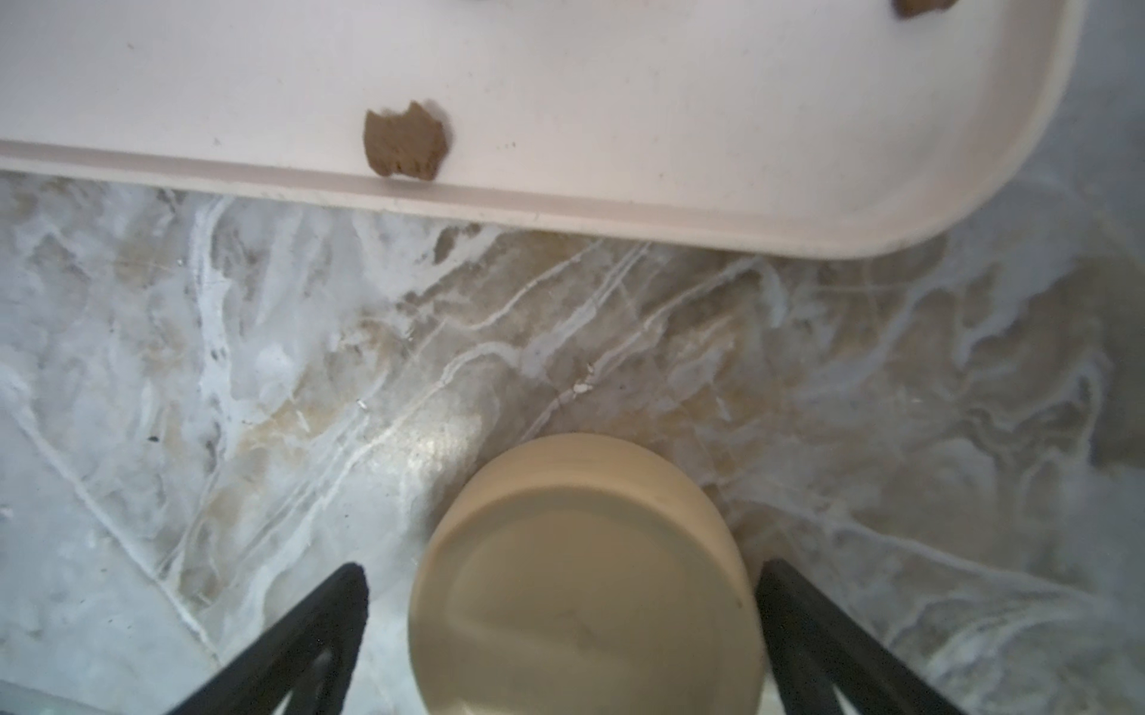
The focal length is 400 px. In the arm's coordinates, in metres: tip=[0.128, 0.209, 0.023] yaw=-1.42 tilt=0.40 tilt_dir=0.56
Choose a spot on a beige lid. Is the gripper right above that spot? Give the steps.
Beige lid: at (589, 619)
Where the gripper would land: (566, 583)
Gap right in the picture ≈ 0.006 m
Gap up in the picture ≈ -0.004 m
Picture right, in the arm's axes = (cos(yaw), sin(yaw)) = (cos(-1.42), sin(-1.42)) = (0.150, -0.989)
Picture up, in the arm's axes = (-sin(yaw), cos(yaw)) = (0.989, 0.150)
Move = gap right * picture right + gap up * picture up = 0.006 * (0.150, -0.989) + (-0.004) * (0.989, 0.150) = (-0.003, -0.007) m
New position = tip + move = (0.128, 0.209) + (-0.003, -0.007) = (0.125, 0.202) m
Distance to move = sqrt((-0.003)^2 + (-0.007)^2) = 0.008 m
Lined up (within 0.02 m)? 0.008 < 0.02, so yes
